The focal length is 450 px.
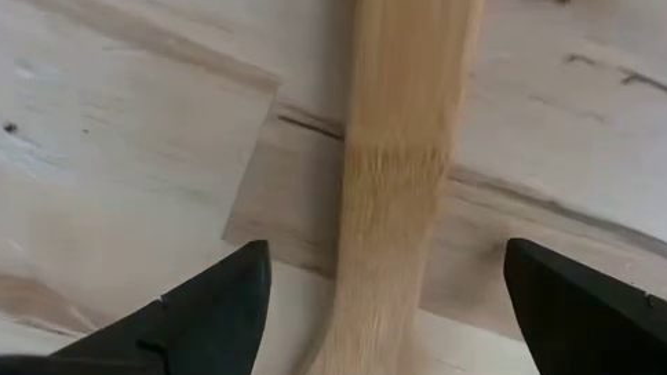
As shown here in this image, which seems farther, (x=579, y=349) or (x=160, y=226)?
(x=160, y=226)

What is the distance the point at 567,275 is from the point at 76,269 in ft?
0.369

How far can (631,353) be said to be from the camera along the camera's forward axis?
0.212 feet

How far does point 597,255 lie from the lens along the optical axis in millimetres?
108

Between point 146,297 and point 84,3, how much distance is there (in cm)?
7.1

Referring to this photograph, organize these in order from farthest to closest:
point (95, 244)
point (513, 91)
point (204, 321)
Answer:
point (95, 244)
point (513, 91)
point (204, 321)

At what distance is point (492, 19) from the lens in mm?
84

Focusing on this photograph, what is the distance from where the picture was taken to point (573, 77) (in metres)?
0.089

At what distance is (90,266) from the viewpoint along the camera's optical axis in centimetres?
11.3

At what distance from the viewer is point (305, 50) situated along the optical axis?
8.8 cm

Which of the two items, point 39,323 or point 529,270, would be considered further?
point 39,323

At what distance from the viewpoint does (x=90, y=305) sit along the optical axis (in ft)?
0.390

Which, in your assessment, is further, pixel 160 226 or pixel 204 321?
pixel 160 226

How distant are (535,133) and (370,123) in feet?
0.120

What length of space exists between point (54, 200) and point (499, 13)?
0.105 meters

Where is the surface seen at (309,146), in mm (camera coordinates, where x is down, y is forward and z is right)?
(-9, 97, -5)

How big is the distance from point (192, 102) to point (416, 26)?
4.8 cm

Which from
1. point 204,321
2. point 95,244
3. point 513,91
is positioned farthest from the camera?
point 95,244

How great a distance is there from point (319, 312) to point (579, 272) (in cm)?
6.2

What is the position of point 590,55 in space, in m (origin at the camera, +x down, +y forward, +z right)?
(-0.026, 0.087, 0.052)

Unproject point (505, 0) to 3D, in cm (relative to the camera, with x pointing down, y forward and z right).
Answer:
(-3.6, 8.3, 3.3)

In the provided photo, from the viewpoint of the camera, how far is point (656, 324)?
6.3 cm

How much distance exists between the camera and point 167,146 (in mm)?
98
